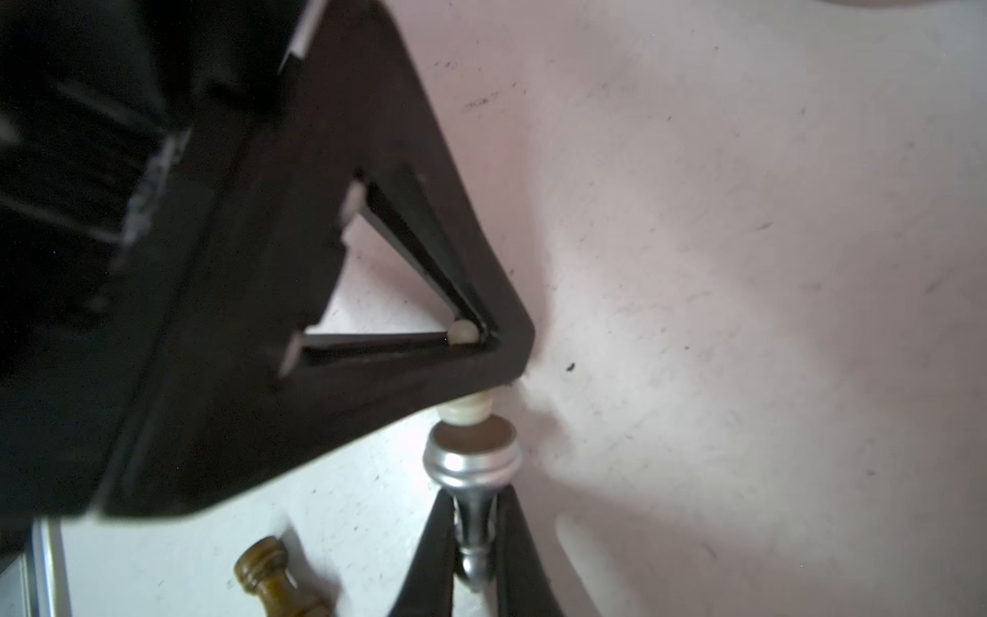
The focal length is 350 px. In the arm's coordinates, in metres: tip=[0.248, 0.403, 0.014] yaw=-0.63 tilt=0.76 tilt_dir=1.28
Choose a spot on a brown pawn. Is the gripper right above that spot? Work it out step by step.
Brown pawn: pixel (258, 568)
Going straight down, the gripper lands at: (479, 504)
Offset right in the picture ≈ -0.072 m
Offset up in the picture ≈ -0.023 m
Picture right, in the arm's axes = (cos(yaw), sin(yaw)) = (cos(-0.63), sin(-0.63)) = (0.808, -0.589)
Picture up, in the arm's axes = (-sin(yaw), cos(yaw)) = (0.589, 0.808)
Move = offset right × picture right + offset up × picture up = -0.072 × (0.808, -0.589) + (-0.023) × (0.589, 0.808) = (-0.072, 0.024) m
Goal = tip + move = (0.248, 0.403) + (-0.072, 0.024) = (0.176, 0.427) m
Length of the move = √((-0.072)² + 0.024²) = 0.076 m
Lined up (within 0.02 m)? 0.076 ≥ 0.02, so no
